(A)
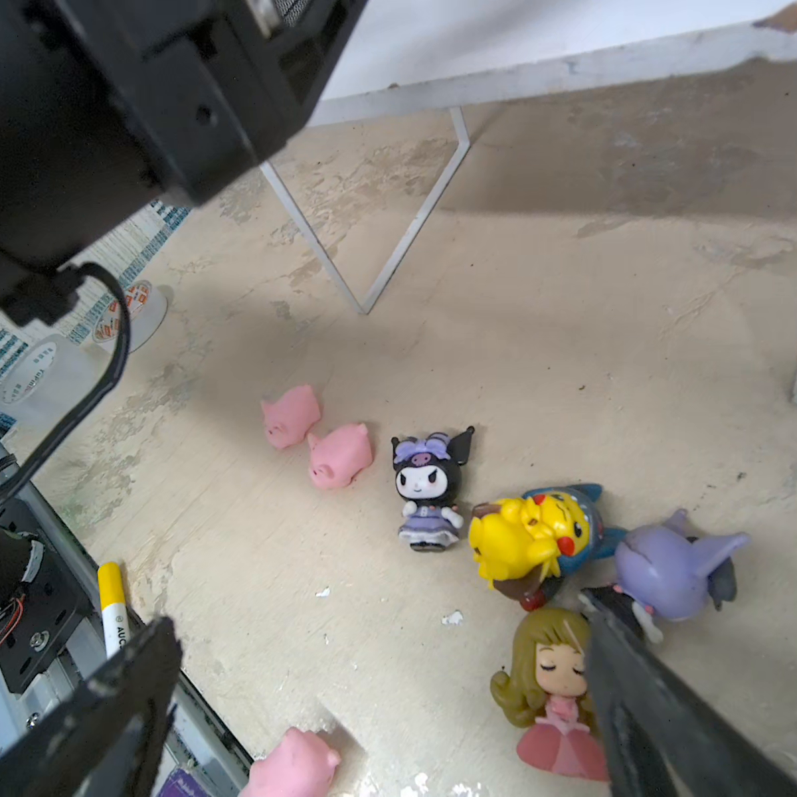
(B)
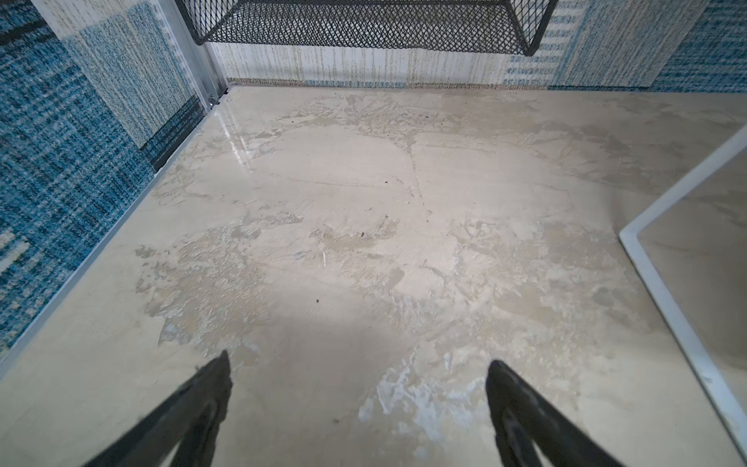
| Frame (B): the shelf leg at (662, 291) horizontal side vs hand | right |
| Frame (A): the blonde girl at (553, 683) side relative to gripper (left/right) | right |
